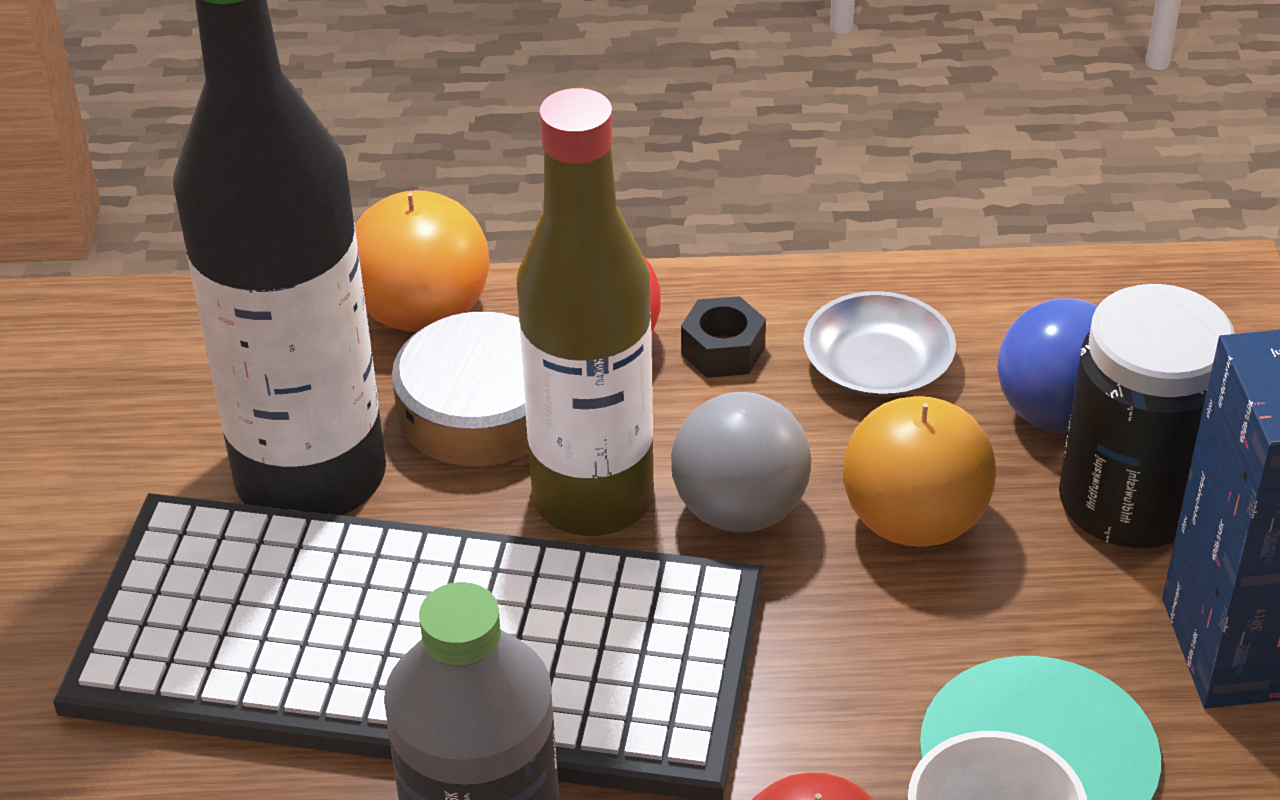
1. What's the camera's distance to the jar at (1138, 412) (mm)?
about 1008 millimeters
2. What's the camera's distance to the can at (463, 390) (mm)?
about 1110 millimeters
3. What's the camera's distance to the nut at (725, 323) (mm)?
about 1182 millimeters
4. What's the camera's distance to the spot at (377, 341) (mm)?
about 1189 millimeters
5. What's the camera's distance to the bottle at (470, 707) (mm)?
about 852 millimeters
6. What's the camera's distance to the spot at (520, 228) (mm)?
about 2482 millimeters
